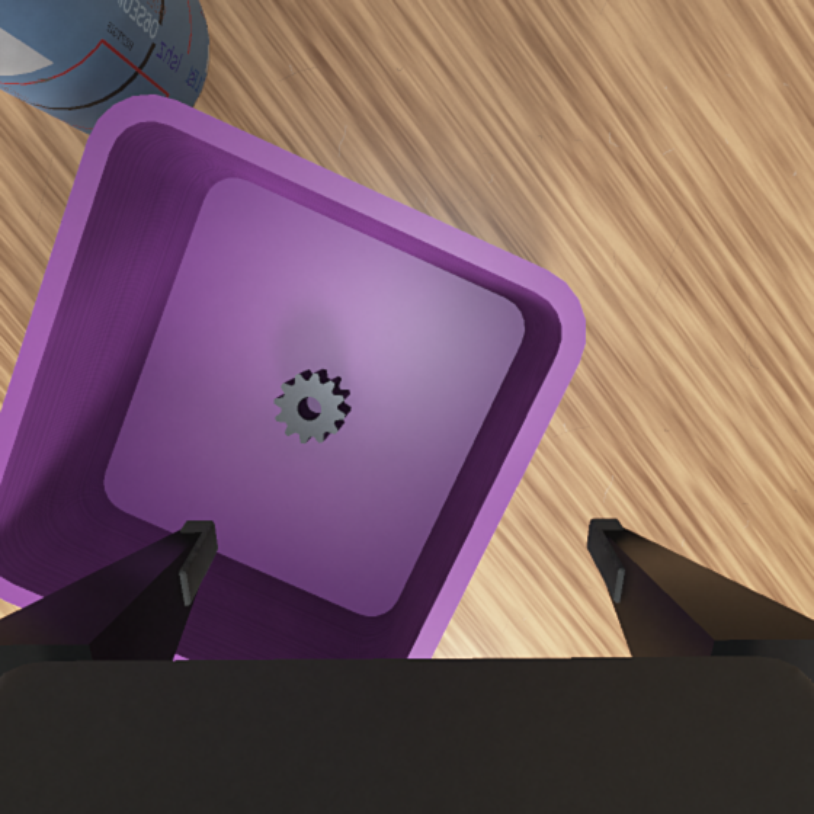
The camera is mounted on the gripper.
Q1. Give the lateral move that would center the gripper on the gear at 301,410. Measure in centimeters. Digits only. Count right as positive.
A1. -3.8

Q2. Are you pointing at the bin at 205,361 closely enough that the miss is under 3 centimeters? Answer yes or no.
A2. no

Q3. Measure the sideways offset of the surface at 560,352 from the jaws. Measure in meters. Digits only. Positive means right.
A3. +0.043

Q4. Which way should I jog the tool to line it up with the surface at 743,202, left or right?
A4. right

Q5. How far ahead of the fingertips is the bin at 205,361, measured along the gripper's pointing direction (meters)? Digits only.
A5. 0.079

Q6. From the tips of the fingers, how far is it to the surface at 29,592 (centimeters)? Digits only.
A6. 11.6

